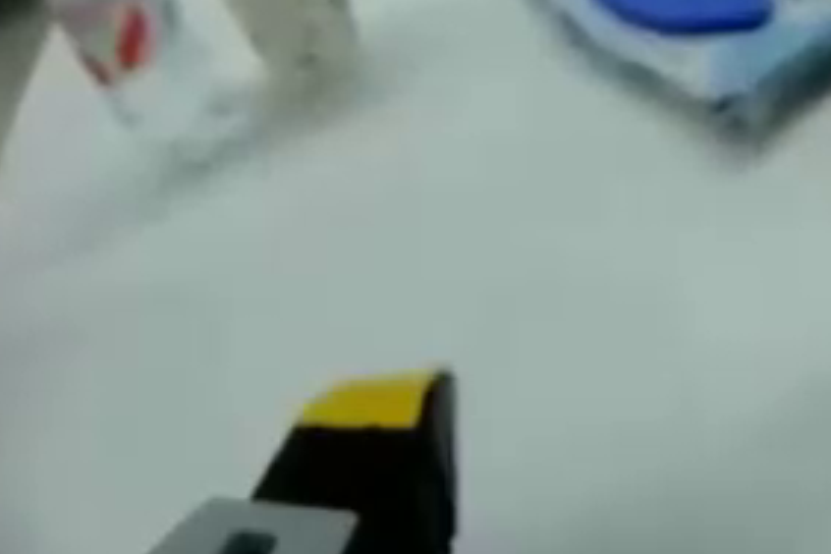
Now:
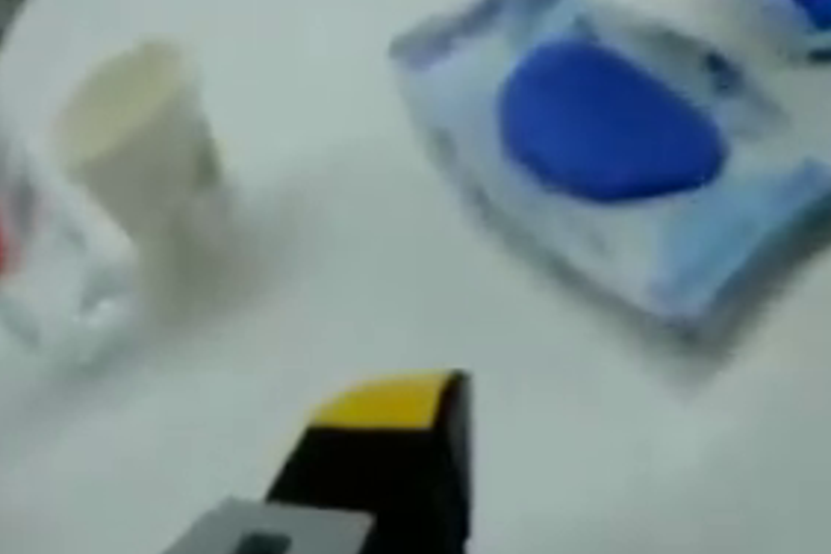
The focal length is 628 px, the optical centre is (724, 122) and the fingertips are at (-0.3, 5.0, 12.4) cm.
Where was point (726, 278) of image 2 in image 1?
[770, 78]
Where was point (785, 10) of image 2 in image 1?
out of view
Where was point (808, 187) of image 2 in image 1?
out of view
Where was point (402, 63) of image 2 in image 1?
out of view
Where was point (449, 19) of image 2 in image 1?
out of view
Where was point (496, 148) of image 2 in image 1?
out of view
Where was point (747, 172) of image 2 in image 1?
[791, 21]
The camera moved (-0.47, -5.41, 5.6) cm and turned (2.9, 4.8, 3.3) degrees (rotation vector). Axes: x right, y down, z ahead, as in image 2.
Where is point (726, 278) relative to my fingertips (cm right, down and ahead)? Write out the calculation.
In image 1: (770, 78)
Lens distortion: small
Without the rotation = (770, 78) rotated by (-2.9, -4.8, -3.3) degrees = (716, 109)
Disparity in y = 109 − 278 = -169 px
Pixels from centre = 109 − 122 = -13 px
Depth = (focal length × move down − pixels from centre × move ahead) / disparity = (628 × (-5.41) − (-13) × 5.6) / (-169) = (-3397.48 − (-72.8)) / (-169) = -3324.68 / (-169) = 19.7 cm
Right of the camera = (x − centre x) × depth / focal length = (726 − 724) × 19.7 / 628 = 0.1 cm
Down from the camera = (y − centre y) × depth / focal length = (278 − 122) × 19.7 / 628 = 4.9 cm
Offset = (right, down, depth) − fingertips = (0.1, 4.9, 19.7) − (-0.3, 5.0, 12.4) = (0.4, -0.1, 7.3) cm
Between the fingers? no
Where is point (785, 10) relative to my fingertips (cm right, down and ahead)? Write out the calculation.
In image 1: out of view, so can't triangulate
Depth by eye ≈ 31.9 cm
Right of the camera = (x − centre x) × depth / focal length = (785 − 724) × 31.9 / 628 = 3.1 cm
Down from the camera = (y − centre y) × depth / focal length = (10 − 122) × 31.9 / 628 = -5.7 cm
Offset = (right, down, depth) − fingertips = (3.1, -5.7, 31.9) − (-0.3, 5.0, 12.4) = (3.4, -10.7, 19.5) cm
Between the fingers? no
